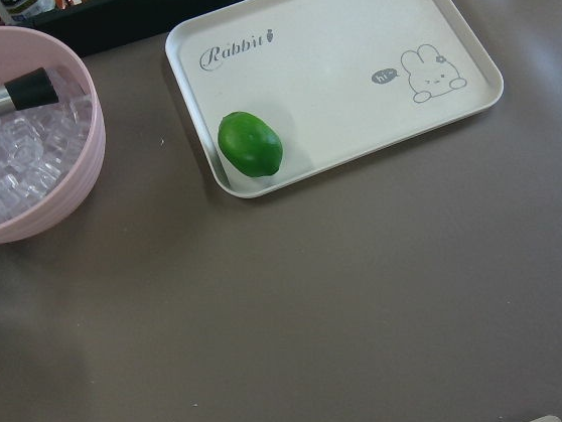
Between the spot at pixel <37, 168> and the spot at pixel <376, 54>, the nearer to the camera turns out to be the spot at pixel <37, 168>.
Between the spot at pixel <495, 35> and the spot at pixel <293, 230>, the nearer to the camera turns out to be the spot at pixel <293, 230>.
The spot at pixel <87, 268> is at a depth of 43 centimetres.
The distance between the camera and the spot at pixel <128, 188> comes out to 46 centimetres.
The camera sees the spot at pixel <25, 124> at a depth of 41 centimetres.
